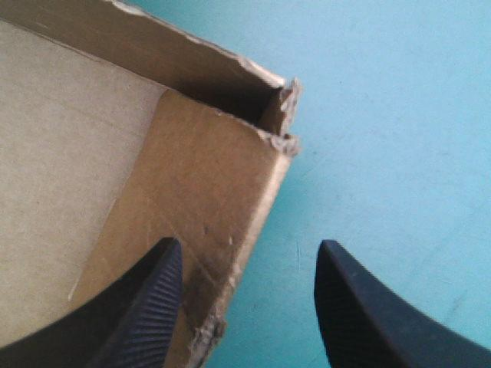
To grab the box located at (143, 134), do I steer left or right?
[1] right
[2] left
2
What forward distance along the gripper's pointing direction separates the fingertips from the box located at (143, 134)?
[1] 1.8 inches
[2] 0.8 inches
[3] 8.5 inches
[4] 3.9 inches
4
